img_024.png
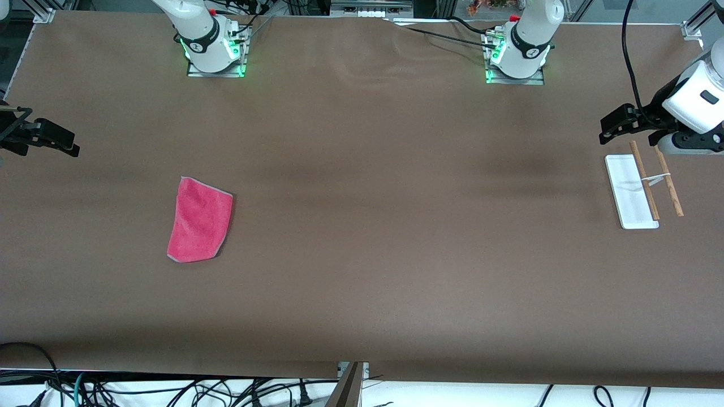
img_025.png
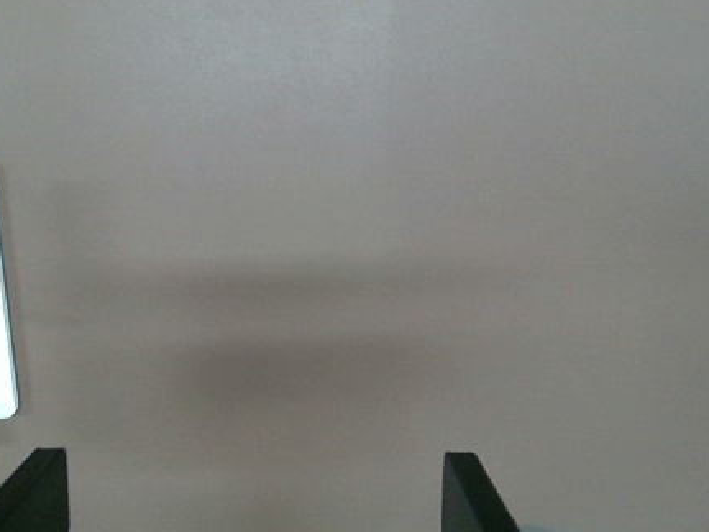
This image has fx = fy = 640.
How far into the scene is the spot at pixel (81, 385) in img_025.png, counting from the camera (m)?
roughly 0.579 meters
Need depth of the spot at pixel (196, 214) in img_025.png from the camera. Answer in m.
roughly 0.553 meters
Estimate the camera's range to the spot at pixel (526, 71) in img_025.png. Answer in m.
roughly 0.550 meters
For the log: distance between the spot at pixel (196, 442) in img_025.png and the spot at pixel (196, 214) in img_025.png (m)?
roughly 0.217 meters
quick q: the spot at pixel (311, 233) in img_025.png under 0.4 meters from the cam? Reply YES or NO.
NO
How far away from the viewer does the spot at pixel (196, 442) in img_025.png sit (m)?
roughly 0.599 meters
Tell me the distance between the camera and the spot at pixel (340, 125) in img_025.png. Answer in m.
roughly 0.547 meters
